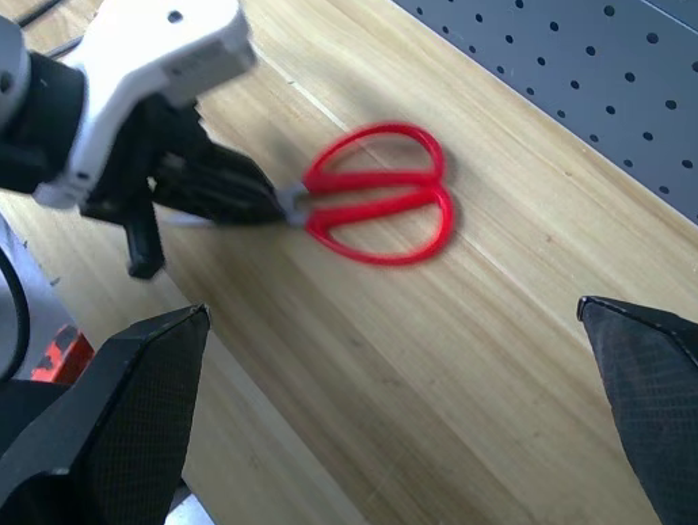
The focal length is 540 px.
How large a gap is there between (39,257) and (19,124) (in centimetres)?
13.6

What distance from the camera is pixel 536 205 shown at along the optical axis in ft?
1.03

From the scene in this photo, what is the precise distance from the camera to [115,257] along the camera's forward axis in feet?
1.03

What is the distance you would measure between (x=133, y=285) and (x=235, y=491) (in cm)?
12.9

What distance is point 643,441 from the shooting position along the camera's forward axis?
3.29 inches

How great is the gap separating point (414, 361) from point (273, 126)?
174 millimetres

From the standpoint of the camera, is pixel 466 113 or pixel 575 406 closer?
pixel 575 406

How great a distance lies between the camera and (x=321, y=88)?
35.3 cm

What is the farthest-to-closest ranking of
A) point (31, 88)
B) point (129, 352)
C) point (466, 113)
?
1. point (466, 113)
2. point (31, 88)
3. point (129, 352)

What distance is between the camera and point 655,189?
1.012 ft

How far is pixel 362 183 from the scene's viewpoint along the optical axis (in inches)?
12.41

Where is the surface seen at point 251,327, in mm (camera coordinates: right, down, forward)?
(-53, 36, 292)

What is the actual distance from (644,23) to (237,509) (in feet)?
0.99

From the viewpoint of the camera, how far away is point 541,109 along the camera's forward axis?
33.5cm

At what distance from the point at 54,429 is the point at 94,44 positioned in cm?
19.3

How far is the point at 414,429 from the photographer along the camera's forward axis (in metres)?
0.27

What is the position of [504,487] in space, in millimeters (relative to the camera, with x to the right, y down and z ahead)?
(77, 111, 258)

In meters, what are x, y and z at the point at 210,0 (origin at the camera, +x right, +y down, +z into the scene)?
(-0.051, -0.097, 0.197)

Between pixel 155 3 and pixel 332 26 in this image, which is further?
pixel 332 26

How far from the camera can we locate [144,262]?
0.830 ft

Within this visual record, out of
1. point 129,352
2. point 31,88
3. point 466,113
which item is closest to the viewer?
point 129,352

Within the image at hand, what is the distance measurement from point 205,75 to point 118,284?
0.15 m

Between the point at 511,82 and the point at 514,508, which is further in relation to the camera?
the point at 511,82
